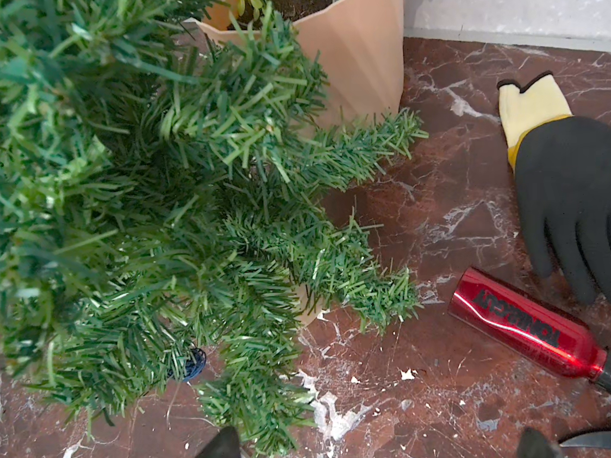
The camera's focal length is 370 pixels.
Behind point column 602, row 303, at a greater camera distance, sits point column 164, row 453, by 11 centimeters.
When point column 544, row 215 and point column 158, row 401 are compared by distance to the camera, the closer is point column 544, row 215.
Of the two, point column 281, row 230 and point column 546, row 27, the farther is point column 546, row 27.
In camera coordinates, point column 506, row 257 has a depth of 33 centimeters.
